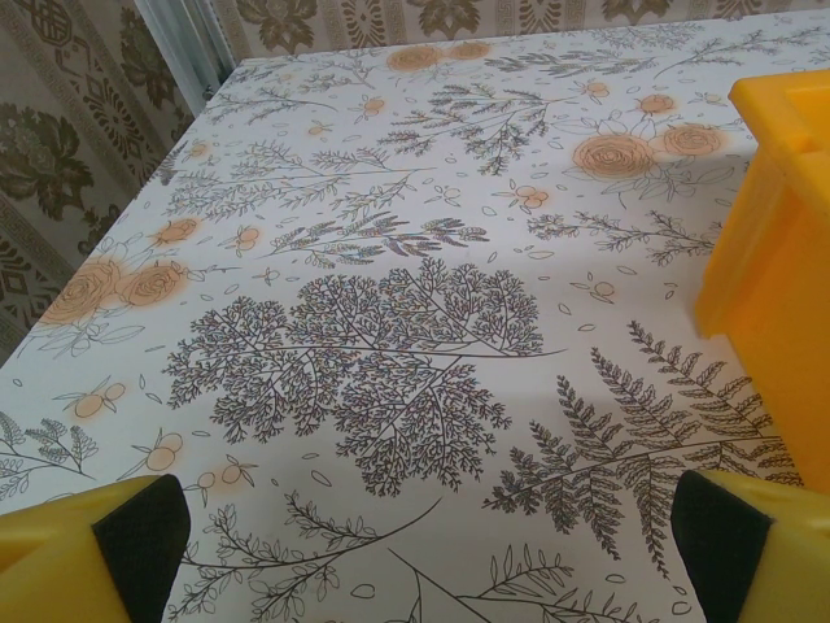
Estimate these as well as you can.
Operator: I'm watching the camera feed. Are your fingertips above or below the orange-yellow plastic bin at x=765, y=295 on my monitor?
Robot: below
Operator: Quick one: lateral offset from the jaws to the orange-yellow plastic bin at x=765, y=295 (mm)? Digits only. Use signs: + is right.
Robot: 104
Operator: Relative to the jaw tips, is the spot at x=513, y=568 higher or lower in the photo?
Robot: lower
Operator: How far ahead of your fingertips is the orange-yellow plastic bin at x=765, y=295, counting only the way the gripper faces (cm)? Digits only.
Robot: 7.1
